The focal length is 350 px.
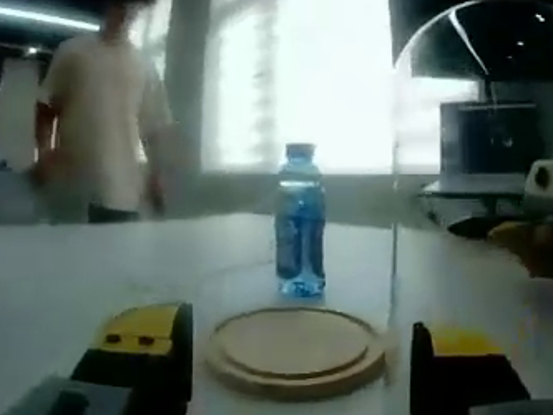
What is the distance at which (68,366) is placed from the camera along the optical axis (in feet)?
0.83

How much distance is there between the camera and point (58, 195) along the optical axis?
103.8cm

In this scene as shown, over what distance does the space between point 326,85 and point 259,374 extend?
1.67 m

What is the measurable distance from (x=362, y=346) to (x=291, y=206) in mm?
216

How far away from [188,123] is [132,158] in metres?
1.57

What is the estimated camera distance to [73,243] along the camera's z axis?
0.76 metres

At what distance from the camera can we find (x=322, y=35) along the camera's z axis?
67.57 inches

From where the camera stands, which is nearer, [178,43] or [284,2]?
[284,2]

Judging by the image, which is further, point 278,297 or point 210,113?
point 210,113

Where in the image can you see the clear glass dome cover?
(507, 166)

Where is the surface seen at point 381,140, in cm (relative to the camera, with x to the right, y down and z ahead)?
(46.9, -29.8, 151.6)

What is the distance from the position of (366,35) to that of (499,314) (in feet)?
5.04

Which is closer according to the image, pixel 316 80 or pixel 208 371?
pixel 208 371

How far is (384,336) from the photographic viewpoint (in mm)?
315

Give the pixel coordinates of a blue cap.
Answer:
[299,151]

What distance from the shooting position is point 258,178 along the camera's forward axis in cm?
211.3

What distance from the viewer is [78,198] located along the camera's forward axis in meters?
1.09

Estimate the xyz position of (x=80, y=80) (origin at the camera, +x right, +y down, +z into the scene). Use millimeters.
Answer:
(-706, -421, 1052)

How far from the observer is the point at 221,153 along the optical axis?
236.2 cm
